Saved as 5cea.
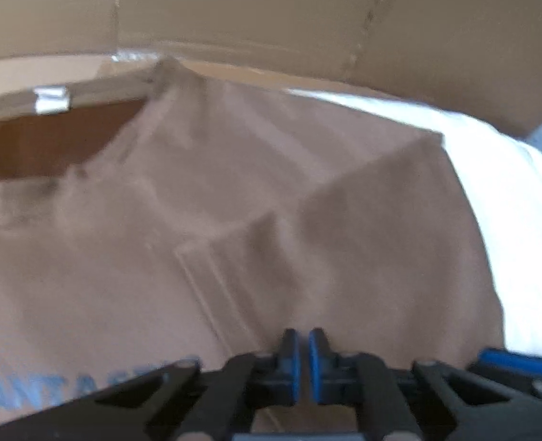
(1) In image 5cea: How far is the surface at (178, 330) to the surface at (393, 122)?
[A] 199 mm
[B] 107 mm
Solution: [A] 199 mm
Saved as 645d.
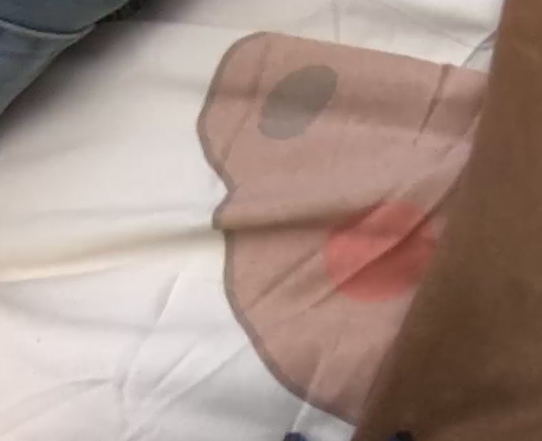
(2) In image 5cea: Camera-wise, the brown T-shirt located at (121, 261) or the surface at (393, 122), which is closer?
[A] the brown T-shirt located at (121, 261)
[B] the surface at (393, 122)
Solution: [A] the brown T-shirt located at (121, 261)
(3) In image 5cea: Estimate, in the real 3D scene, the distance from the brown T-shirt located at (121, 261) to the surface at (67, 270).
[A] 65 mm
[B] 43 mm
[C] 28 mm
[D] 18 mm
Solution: [C] 28 mm
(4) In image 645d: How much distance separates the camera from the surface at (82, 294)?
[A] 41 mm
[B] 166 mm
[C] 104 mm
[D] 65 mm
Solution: [B] 166 mm
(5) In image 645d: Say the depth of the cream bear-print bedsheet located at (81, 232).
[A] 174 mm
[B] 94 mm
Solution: [A] 174 mm
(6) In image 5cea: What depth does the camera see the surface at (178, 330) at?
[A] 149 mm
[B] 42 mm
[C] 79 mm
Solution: [A] 149 mm
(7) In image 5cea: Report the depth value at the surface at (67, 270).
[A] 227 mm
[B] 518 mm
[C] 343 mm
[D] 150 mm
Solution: [D] 150 mm
